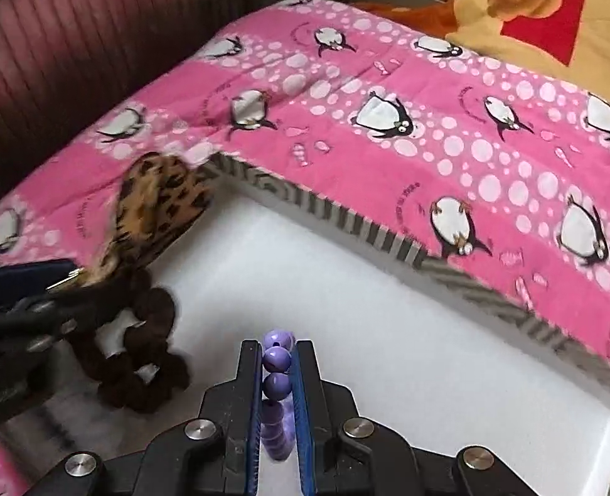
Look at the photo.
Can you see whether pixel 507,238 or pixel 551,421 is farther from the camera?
pixel 507,238
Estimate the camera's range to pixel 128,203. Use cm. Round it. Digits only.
16
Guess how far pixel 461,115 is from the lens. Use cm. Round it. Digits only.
31
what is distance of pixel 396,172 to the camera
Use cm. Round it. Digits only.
28
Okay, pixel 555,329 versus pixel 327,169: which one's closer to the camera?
pixel 555,329
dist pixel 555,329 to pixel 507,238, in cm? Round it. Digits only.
9
